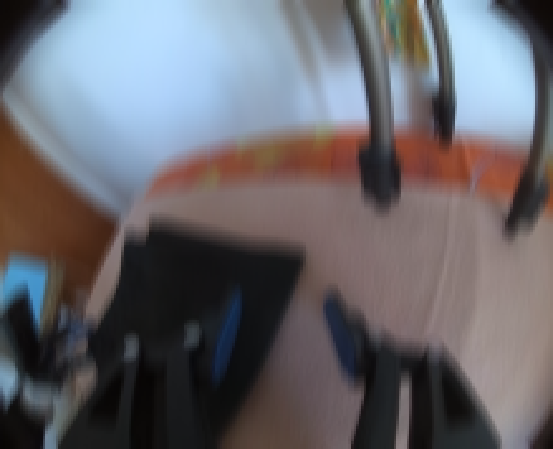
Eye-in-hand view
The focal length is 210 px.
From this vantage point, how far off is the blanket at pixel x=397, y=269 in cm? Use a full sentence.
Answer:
The camera's distance to the blanket at pixel x=397, y=269 comes out to 11.4 cm.
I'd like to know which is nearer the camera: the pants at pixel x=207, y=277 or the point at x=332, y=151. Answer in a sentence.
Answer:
Of the pants at pixel x=207, y=277 and the point at x=332, y=151, nearest the camera position is the pants at pixel x=207, y=277.
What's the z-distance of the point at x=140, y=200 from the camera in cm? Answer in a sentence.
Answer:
The point at x=140, y=200 lies at roughly 42.0 cm from the camera.
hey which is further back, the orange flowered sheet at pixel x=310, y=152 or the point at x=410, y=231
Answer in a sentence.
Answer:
Measured from the camera, the farther of the orange flowered sheet at pixel x=310, y=152 and the point at x=410, y=231 is the orange flowered sheet at pixel x=310, y=152.
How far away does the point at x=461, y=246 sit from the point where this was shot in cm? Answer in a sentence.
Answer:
In camera coordinates, the point at x=461, y=246 has a depth of 9.9 cm.
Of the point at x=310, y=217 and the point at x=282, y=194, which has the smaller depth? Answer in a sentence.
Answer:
Of the point at x=310, y=217 and the point at x=282, y=194, the camera is closer to the point at x=310, y=217.
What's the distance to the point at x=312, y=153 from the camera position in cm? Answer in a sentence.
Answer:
The distance between the lens and the point at x=312, y=153 is 21.0 cm.
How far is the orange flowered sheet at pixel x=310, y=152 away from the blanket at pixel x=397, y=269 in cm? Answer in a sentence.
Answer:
A string stretched from the orange flowered sheet at pixel x=310, y=152 to the blanket at pixel x=397, y=269 would measure 15.3 cm.
